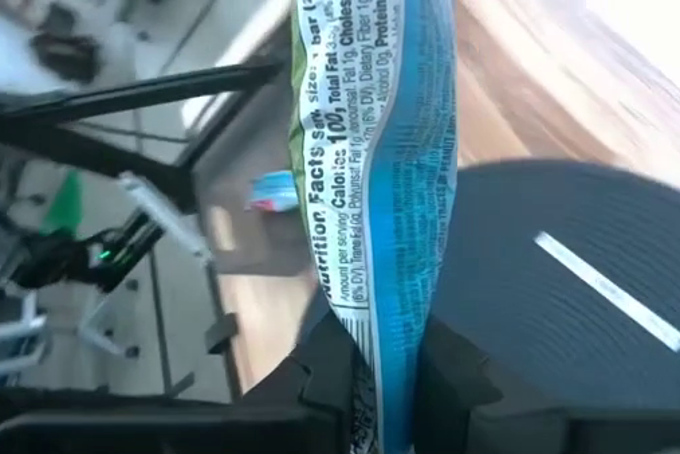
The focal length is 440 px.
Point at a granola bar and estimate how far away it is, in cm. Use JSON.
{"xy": [377, 188], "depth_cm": 8.0}
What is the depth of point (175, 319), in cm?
218.9
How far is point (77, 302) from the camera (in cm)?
263.1
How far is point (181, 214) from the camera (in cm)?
60.3
